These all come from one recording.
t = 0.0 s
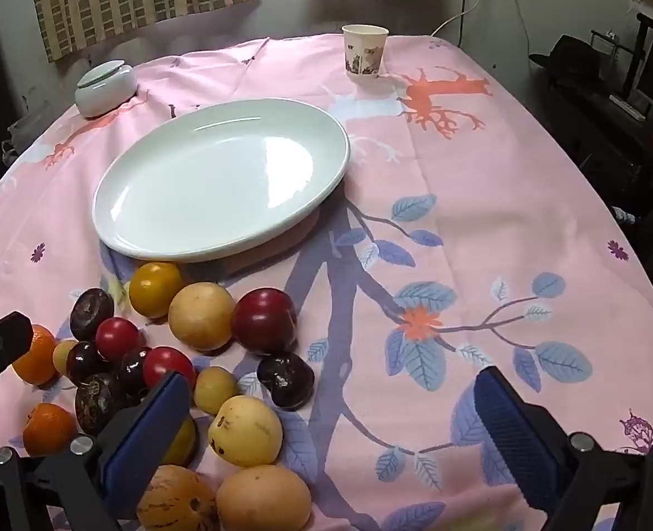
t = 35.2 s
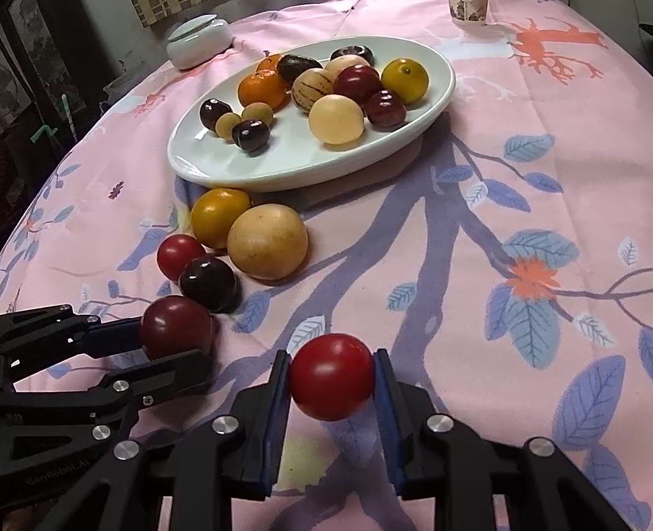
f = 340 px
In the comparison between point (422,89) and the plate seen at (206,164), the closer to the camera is point (422,89).
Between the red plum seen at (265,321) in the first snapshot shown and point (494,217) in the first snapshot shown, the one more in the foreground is the red plum seen at (265,321) in the first snapshot shown.
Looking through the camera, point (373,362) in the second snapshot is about 12 cm away.
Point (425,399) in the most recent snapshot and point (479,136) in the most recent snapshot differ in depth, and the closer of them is point (425,399) in the most recent snapshot.
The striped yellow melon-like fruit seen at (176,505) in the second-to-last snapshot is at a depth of 11 cm.
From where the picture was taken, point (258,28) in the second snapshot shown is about 59 cm away.
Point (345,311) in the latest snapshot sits 17 cm from the camera.
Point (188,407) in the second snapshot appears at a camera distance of 15 cm.
